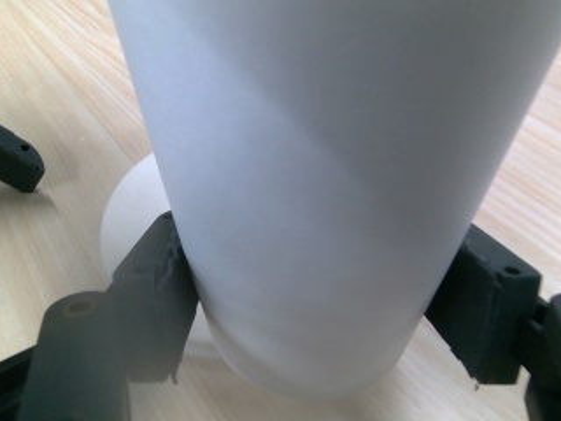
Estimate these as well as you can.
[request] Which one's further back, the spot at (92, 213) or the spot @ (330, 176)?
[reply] the spot at (92, 213)
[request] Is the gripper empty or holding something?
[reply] Holding something
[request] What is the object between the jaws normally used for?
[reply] It is normally used for holding drinks.
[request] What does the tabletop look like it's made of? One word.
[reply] Wood
